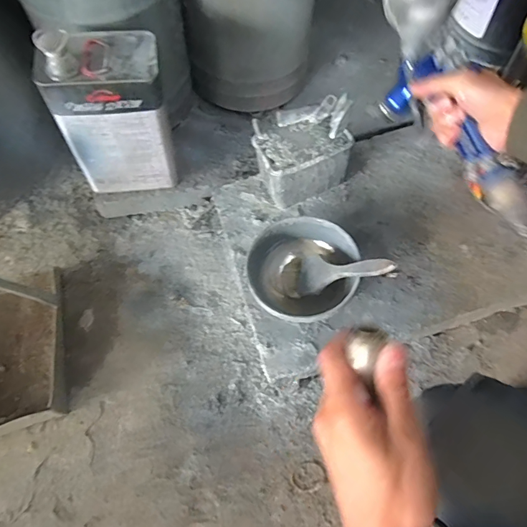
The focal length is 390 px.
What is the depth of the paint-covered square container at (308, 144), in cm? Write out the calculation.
Edges: (258, 166), (354, 139)
True size ~ 17.8 cm
Apparent size = sqrt((354 - 258)**2 + (166 - 139)**2) = 100 px
Distance from the camera = focal length * true size / apparent size = 390 * 17.8 / 100 = 69.4 cm
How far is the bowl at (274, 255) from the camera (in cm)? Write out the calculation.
Edges: (247, 259), (360, 259)
True size ~ 18.2 cm
Apparent size = 360 - 247 = 113 px
Distance from the camera = focal length * true size / apparent size = 390 * 18.2 / 113 = 62.8 cm
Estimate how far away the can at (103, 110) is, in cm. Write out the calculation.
Edges: (103, 31), (103, 193)
True size ~ 27.1 cm
Apparent size = 193 - 31 = 162 px
Distance from the camera = focal length * true size / apparent size = 390 * 27.1 / 162 = 65.2 cm
